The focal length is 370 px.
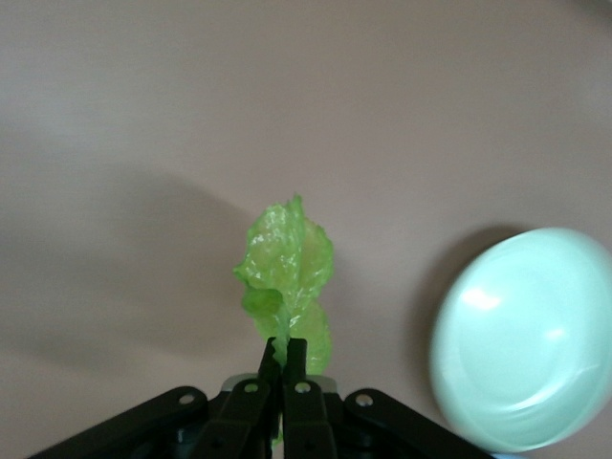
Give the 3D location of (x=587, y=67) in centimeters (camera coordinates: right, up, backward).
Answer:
(26.9, 16.0, -35.5)

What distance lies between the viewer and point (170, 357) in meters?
0.276

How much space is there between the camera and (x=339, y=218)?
0.303 m

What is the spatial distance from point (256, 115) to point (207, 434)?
0.238 metres

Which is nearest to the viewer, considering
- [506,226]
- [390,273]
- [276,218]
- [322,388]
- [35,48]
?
[322,388]

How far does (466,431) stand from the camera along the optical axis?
0.323m

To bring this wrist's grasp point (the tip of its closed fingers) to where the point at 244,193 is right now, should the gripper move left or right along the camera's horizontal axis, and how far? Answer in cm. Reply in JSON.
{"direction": "left", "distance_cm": 3.9}

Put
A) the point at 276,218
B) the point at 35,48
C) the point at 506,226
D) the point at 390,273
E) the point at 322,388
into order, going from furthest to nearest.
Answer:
1. the point at 506,226
2. the point at 390,273
3. the point at 35,48
4. the point at 276,218
5. the point at 322,388

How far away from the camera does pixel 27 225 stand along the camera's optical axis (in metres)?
0.248

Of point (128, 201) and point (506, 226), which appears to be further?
point (506, 226)

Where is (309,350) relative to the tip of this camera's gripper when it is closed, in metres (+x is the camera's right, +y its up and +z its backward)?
(0.010, 0.002, -0.027)

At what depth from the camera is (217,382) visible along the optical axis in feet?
0.940

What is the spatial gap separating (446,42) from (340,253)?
20.4 cm

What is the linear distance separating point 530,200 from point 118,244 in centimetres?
35.8

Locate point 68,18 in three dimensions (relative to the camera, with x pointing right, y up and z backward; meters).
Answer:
(-0.161, 0.144, -0.246)

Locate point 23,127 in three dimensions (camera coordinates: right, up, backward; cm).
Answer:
(-19.0, 7.0, -24.4)

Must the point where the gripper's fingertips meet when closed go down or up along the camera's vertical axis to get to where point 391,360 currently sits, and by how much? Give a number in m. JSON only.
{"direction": "down", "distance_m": 0.048}

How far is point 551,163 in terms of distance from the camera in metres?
0.351

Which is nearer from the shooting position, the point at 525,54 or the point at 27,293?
the point at 27,293

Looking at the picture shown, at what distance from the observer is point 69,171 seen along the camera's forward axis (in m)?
0.252

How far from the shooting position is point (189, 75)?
0.878 ft

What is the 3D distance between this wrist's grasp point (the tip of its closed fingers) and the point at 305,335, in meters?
0.031

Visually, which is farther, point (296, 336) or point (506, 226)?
point (506, 226)

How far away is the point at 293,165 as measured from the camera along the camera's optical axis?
291 millimetres

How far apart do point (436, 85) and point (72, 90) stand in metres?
0.280

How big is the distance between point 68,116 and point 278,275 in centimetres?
19.5

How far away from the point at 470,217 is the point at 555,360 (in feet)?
0.551
